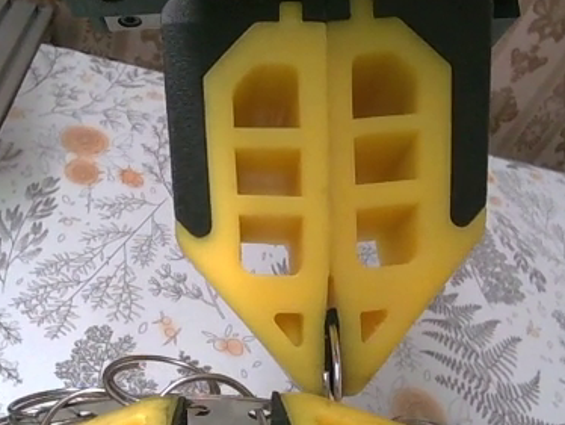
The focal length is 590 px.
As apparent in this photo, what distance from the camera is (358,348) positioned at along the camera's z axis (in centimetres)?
10.1

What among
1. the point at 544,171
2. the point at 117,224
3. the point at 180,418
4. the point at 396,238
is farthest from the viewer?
the point at 544,171

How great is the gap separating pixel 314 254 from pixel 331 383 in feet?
0.07

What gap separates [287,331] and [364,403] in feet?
1.03

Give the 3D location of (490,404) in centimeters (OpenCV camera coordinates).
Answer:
(14.4, 13.4, 43.1)

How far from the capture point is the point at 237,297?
97 mm

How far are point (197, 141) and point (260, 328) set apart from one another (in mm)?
33

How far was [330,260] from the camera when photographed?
97mm

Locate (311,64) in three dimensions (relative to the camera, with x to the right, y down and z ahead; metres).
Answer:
(0.004, -0.023, 0.092)

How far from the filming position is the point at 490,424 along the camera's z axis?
0.42m

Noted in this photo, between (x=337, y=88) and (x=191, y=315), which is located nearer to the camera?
(x=337, y=88)

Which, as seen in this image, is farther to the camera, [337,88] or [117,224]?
[117,224]

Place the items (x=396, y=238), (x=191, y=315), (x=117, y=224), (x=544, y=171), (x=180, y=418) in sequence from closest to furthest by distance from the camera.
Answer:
(x=180, y=418), (x=396, y=238), (x=191, y=315), (x=117, y=224), (x=544, y=171)

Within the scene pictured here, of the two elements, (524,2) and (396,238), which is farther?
(524,2)

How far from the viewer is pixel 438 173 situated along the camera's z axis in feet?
0.32

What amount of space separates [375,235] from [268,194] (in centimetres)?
2.1

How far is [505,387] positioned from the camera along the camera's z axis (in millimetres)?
449

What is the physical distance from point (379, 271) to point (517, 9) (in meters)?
0.07

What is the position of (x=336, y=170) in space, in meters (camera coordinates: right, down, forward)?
(0.008, -0.007, 0.095)

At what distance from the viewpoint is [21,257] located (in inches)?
14.76

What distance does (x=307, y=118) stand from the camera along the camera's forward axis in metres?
0.09

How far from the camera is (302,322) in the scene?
9.9 cm
